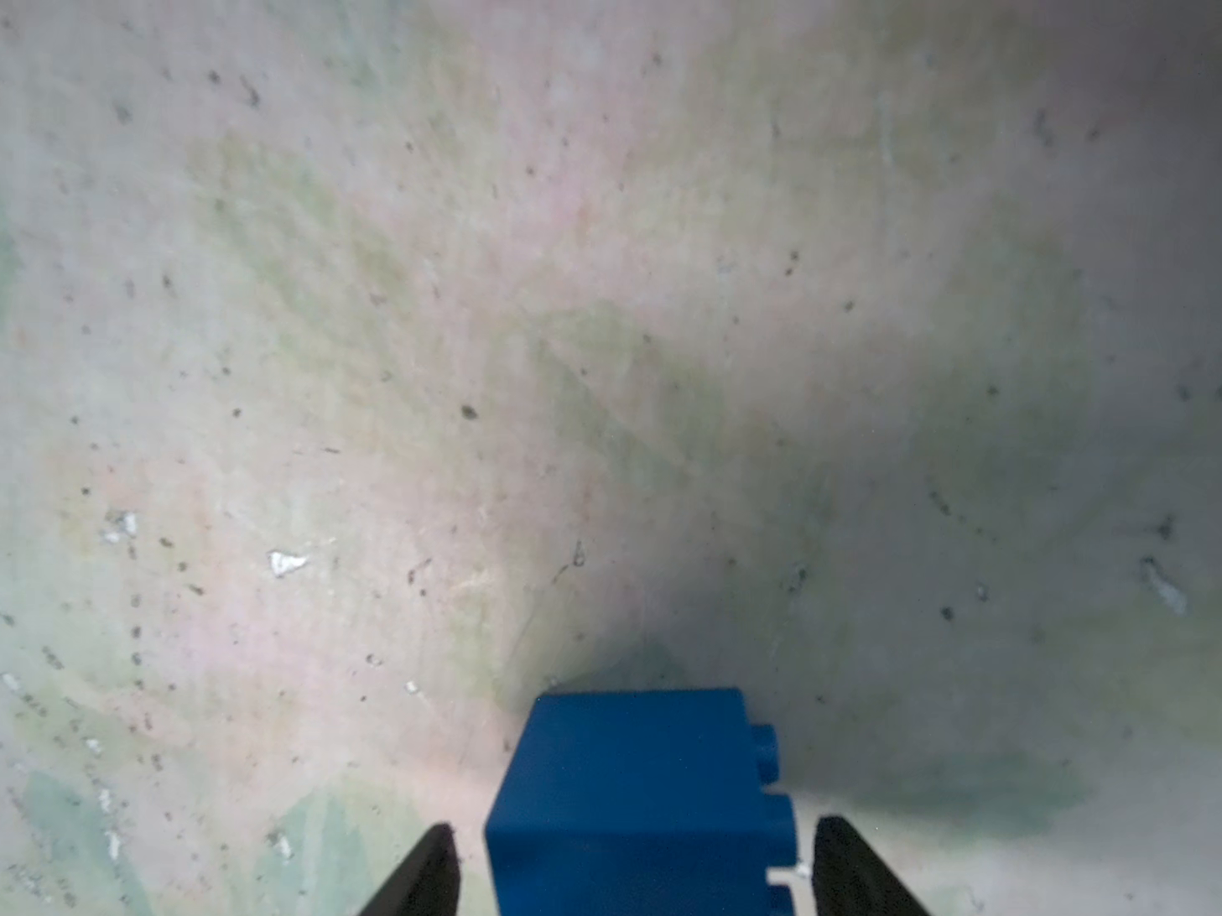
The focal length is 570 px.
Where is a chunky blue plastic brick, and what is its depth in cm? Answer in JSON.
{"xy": [642, 833], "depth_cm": 7.6}
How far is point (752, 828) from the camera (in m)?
0.075
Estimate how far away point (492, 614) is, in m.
0.103
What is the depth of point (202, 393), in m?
0.096
